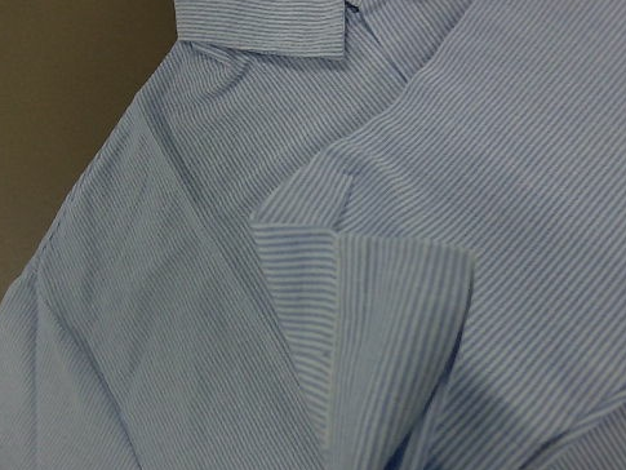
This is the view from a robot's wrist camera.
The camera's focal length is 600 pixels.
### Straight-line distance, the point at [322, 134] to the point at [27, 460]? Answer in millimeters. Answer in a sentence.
It's about 274 millimetres.

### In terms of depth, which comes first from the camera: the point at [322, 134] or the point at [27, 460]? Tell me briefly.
The point at [322, 134], I think.

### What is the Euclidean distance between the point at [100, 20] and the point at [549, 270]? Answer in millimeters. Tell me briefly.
Somewhere around 308 millimetres.

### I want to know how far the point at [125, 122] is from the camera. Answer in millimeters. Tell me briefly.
Estimated at 365 millimetres.

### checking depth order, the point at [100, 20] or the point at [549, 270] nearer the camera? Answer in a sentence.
The point at [549, 270] sits closer.

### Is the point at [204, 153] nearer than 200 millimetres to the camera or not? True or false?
false

